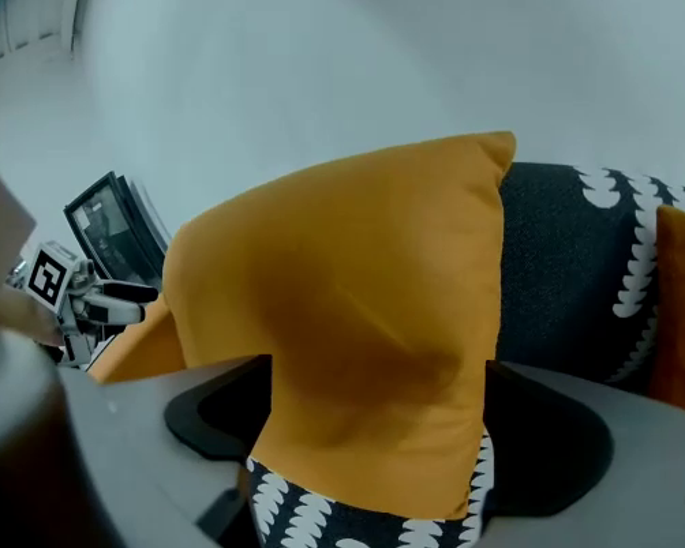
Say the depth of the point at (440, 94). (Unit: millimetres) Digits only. 164
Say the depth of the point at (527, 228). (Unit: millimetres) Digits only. 136
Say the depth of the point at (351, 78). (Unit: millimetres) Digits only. 197
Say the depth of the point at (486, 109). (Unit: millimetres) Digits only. 148
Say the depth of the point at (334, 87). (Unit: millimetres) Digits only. 214
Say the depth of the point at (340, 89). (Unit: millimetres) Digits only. 212
